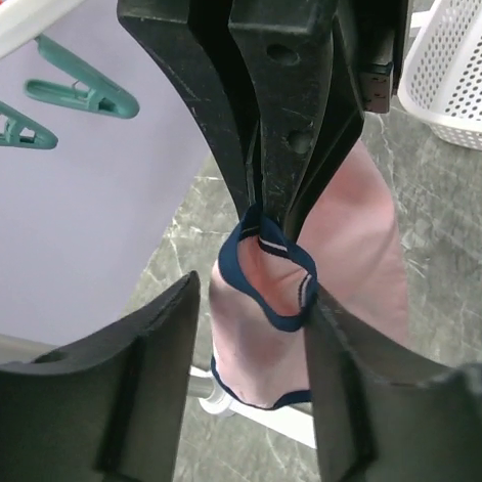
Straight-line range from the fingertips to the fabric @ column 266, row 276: 0.7 centimetres.
